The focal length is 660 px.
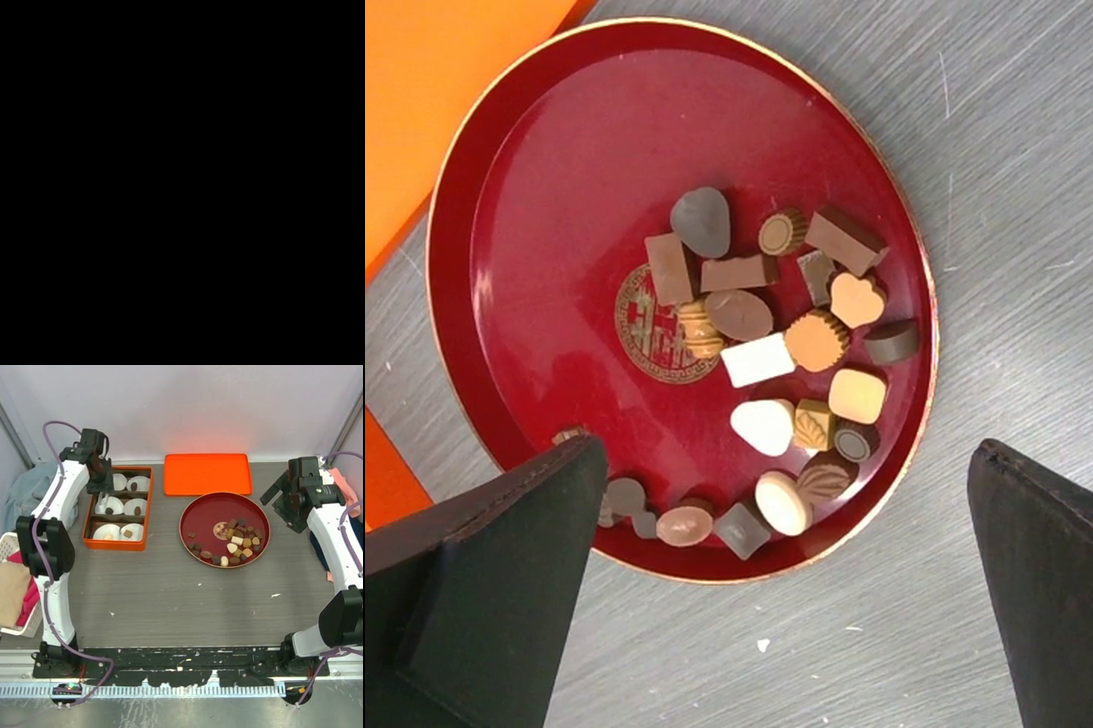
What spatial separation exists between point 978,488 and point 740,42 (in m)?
0.235

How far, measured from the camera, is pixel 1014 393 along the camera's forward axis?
1.007ft

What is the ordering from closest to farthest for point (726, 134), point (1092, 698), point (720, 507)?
1. point (1092, 698)
2. point (726, 134)
3. point (720, 507)

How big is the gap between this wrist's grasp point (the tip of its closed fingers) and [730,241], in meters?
0.194

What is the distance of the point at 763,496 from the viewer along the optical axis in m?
0.365

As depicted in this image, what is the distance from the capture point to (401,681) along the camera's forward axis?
7.8cm

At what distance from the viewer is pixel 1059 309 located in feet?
0.946

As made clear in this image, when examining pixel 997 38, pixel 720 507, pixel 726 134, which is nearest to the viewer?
pixel 997 38

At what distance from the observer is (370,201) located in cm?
44.5

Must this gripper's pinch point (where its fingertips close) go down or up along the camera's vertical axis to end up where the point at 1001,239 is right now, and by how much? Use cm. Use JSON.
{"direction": "up", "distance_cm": 7.8}

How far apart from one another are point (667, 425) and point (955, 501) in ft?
0.556

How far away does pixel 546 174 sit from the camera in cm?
38.2

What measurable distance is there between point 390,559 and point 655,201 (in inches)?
11.70

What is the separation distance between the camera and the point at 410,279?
45.2 centimetres

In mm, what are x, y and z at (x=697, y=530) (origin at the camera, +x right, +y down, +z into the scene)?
(-17, 97, 384)

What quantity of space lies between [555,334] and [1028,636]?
34.7 centimetres

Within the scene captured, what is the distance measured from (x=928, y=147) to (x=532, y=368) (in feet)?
0.888

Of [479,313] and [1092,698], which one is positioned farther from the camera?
[479,313]

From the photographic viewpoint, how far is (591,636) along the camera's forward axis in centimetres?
47.8

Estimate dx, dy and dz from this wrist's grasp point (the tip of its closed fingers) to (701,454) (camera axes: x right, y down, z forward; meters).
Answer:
(-0.027, 0.033, 0.240)

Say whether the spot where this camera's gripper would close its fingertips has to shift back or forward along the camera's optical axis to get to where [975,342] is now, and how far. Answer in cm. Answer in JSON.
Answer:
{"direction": "forward", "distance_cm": 16.0}

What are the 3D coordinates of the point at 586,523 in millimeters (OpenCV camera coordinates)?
(-30, 34, 142)

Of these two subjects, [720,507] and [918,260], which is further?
[720,507]

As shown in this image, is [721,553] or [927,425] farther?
[721,553]

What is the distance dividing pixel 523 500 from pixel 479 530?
0.049ft

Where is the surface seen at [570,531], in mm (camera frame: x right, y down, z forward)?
(-31, 33, 132)

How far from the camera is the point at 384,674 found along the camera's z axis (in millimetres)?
75
